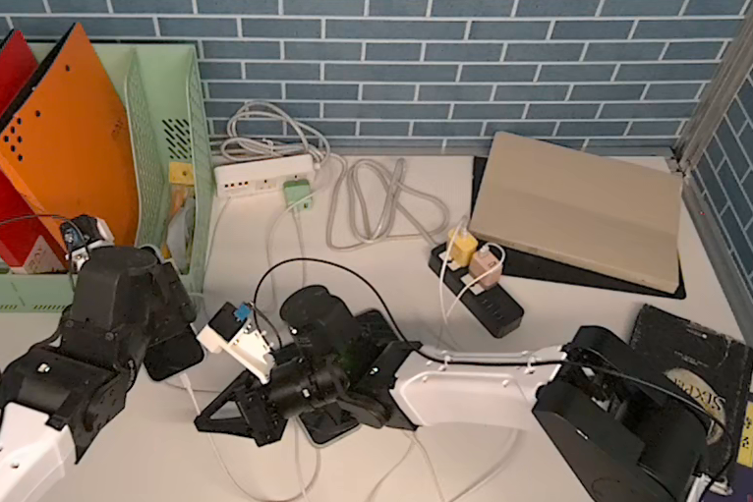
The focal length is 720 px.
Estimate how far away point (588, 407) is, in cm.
52.2
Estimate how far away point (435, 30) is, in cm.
108.2
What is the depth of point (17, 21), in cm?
107.7
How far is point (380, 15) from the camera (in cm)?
106.1
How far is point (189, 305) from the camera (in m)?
0.744
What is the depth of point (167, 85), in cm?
102.9
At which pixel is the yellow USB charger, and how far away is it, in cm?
(461, 246), 102.5 cm
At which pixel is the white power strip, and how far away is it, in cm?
(257, 178), 114.9 cm
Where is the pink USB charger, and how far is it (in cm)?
(486, 265), 100.0 cm
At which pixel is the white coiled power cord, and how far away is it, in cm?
(365, 196), 117.9 cm
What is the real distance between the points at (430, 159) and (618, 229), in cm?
31.9
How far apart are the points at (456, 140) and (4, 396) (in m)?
0.899
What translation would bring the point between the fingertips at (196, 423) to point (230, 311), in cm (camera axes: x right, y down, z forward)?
4.3, -13.1, -3.3
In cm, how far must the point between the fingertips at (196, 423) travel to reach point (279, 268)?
19.9
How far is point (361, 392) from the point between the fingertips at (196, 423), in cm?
21.6
